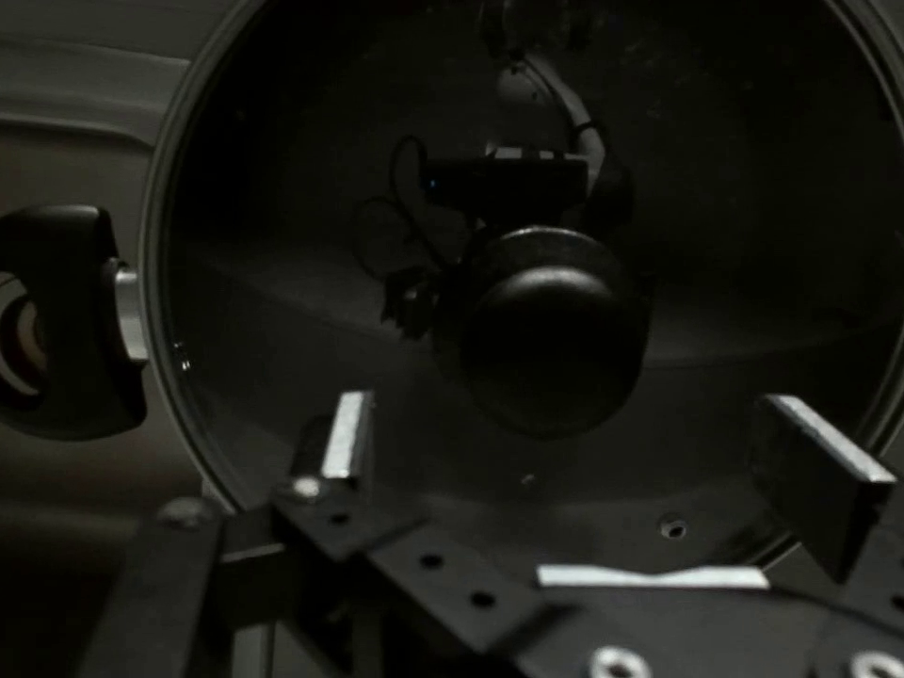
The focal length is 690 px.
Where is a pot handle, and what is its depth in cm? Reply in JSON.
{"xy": [56, 387], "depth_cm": 23.3}
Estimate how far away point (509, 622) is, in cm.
8.0
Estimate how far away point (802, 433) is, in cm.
14.0
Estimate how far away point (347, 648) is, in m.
0.11
